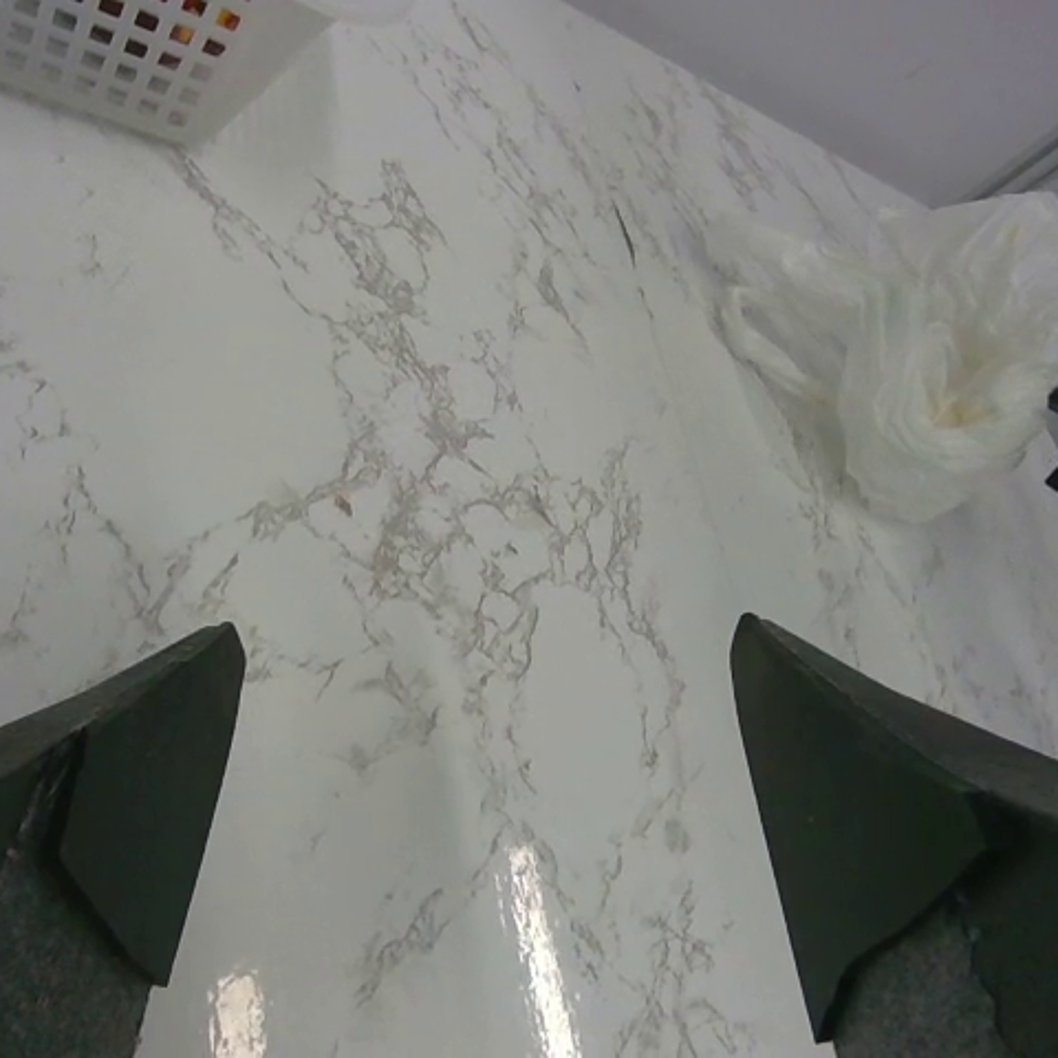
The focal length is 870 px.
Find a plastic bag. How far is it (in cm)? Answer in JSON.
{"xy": [931, 342], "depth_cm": 45.7}
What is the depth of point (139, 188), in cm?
31.5
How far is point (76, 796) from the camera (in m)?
0.09
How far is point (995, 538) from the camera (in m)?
0.61
